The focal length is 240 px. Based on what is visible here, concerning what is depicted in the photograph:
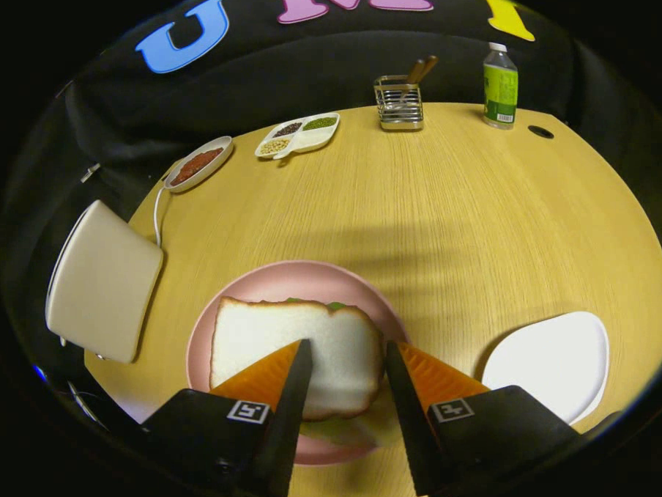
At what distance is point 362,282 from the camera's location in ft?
0.602

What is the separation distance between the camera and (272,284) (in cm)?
21.5

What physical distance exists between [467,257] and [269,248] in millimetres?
209

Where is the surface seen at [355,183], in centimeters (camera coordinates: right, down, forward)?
(3.0, -9.5, 29.4)

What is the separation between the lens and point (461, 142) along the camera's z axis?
29.6cm

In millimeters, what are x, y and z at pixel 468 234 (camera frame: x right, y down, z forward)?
(134, -16, 208)

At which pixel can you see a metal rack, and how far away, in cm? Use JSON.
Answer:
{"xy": [398, 102], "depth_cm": 31.0}

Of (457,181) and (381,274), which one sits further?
(457,181)

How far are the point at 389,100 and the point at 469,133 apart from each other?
14.6 cm

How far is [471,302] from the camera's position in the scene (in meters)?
0.171

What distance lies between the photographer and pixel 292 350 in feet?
0.440

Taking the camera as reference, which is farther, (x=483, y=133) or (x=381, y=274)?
(x=483, y=133)

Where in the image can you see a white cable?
[156,223]

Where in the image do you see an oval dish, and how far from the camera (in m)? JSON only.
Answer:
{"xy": [198, 163], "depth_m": 0.470}

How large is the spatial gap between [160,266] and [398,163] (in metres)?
0.385

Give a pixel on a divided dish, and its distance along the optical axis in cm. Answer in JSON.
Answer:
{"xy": [297, 135], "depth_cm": 39.2}

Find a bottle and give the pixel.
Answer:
(499, 86)

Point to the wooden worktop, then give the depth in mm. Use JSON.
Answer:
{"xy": [463, 213], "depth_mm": 223}

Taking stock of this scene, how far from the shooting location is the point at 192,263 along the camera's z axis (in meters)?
0.293

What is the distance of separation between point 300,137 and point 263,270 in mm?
304

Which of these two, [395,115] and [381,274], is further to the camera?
[395,115]

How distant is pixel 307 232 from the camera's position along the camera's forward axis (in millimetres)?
266

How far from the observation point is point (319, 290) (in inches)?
7.98
